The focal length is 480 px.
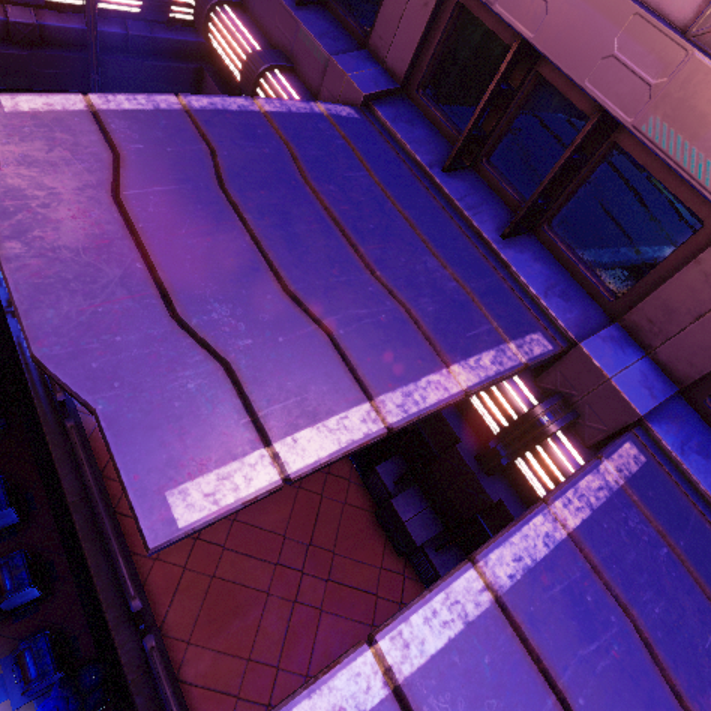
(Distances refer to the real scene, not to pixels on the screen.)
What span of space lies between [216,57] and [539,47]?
776 cm

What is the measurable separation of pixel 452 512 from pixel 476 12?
6960mm

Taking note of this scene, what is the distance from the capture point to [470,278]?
194 inches

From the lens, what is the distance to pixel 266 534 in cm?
804

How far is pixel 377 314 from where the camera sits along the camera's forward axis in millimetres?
4103

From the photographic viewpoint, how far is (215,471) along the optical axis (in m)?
2.94

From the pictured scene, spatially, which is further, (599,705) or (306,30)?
(306,30)

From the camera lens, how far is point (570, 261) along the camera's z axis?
17.3 ft

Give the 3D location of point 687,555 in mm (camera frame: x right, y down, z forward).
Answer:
(2659, 1596, 3842)

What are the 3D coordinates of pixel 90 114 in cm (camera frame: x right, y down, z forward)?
(-238, -217, 429)

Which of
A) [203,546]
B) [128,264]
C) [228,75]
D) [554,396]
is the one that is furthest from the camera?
[228,75]

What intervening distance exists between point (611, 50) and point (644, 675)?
469 centimetres

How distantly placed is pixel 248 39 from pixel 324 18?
4.28 ft

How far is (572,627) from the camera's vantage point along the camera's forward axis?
10.3ft

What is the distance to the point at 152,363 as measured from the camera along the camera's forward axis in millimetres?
3194

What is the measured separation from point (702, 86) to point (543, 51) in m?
1.44

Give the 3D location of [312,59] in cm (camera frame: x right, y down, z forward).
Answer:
(-63, -436, 695)

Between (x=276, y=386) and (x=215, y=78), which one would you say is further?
(x=215, y=78)

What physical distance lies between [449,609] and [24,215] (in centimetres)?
397

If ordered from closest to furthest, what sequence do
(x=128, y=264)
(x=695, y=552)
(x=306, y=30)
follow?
(x=128, y=264) < (x=695, y=552) < (x=306, y=30)

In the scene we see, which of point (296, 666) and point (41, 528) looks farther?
point (41, 528)

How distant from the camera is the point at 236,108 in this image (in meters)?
5.10

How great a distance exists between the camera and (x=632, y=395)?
453 cm
